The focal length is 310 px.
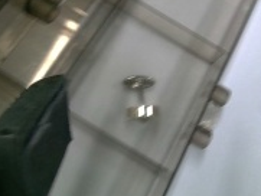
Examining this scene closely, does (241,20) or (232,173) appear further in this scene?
(241,20)

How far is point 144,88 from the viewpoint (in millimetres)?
175

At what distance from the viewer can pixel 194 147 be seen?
170 millimetres

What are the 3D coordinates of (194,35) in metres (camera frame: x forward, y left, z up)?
(0.189, -0.039, 0.039)

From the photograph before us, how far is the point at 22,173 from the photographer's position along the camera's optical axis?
6.4 centimetres

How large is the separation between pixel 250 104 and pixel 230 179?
0.045 meters

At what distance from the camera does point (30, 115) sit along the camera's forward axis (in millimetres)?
73

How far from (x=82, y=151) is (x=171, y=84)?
61 millimetres

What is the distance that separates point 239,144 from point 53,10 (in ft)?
0.397

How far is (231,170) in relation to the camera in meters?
0.169

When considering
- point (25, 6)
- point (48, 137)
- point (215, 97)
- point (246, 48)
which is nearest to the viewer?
point (48, 137)

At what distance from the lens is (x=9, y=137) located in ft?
0.210

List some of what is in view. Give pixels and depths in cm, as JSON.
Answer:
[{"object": "inner cufflink", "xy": [141, 112], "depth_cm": 16.3}]

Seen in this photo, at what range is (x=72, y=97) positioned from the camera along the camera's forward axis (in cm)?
16.8

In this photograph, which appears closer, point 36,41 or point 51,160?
point 51,160

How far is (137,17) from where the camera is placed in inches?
7.35

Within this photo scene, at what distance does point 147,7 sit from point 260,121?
9.5 centimetres

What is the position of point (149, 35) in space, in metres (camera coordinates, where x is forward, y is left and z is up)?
(0.184, -0.011, 0.037)
